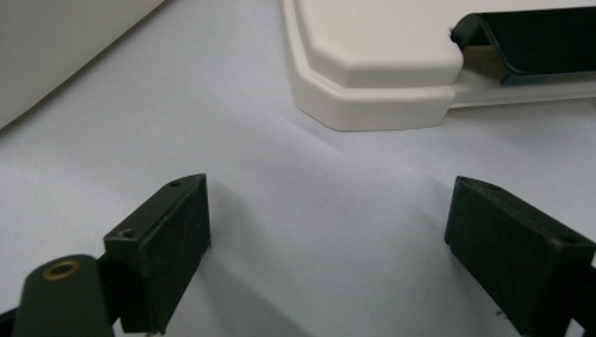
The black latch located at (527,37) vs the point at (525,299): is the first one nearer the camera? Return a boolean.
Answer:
false
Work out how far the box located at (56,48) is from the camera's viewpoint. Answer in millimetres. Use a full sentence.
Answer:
The box located at (56,48) appears at a camera distance of 107 mm.
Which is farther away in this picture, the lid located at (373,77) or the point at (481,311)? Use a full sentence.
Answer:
From the camera's viewpoint, the farther of the lid located at (373,77) and the point at (481,311) is the lid located at (373,77).
